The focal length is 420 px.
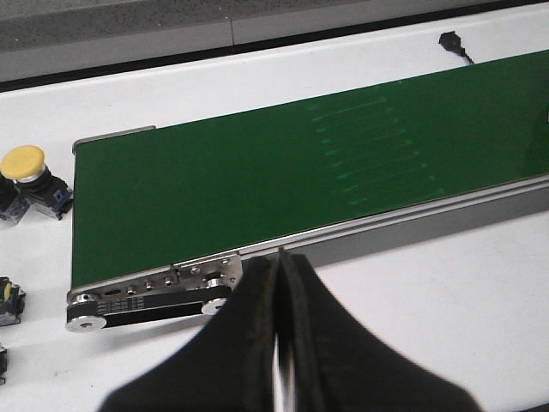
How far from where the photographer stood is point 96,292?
316 millimetres

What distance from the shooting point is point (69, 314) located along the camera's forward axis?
0.994 feet

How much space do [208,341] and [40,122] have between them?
0.526 metres

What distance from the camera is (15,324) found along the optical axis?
1.216 feet

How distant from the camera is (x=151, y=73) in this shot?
22.11 inches

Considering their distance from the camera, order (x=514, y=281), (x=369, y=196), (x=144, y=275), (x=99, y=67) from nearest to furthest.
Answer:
(x=144, y=275) < (x=369, y=196) < (x=514, y=281) < (x=99, y=67)

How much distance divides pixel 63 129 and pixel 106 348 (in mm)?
276

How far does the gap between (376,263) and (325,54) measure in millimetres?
311

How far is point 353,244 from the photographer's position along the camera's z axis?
0.375 m

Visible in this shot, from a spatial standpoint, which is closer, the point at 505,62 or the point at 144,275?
the point at 144,275

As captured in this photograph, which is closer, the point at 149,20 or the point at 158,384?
the point at 158,384

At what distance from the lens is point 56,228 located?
42.7cm

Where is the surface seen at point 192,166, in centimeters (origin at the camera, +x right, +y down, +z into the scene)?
(-7.5, -1.9, 38.2)

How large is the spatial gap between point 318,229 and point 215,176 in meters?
0.104

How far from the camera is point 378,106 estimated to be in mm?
417

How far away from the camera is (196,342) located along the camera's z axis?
0.246 ft

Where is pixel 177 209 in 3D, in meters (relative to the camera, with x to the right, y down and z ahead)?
(-0.082, 0.019, 0.354)

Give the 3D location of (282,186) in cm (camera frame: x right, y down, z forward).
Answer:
(0.7, 0.0, 36.5)

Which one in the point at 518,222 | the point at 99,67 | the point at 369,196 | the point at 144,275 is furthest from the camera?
the point at 99,67

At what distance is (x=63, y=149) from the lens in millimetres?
488

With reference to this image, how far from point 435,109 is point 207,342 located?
391 mm

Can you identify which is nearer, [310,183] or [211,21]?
[310,183]

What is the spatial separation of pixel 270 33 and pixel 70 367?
45.2 cm
